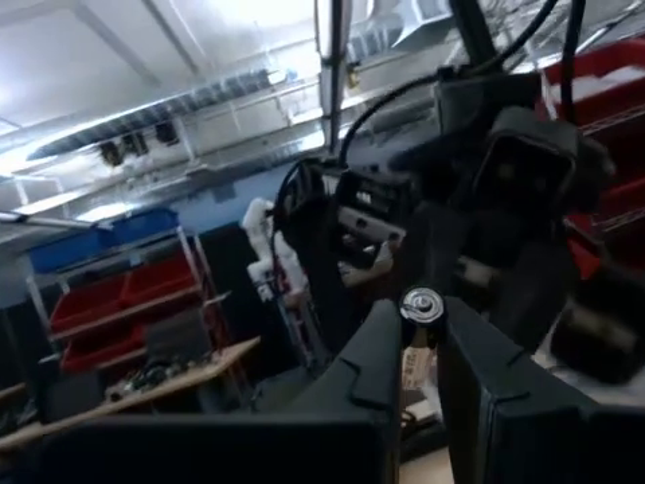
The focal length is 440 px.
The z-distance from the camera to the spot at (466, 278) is 0.22 metres.
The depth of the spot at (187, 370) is 2.66 metres.
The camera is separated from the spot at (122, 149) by 4.60 metres.
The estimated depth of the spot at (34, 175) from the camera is 4.56 metres.
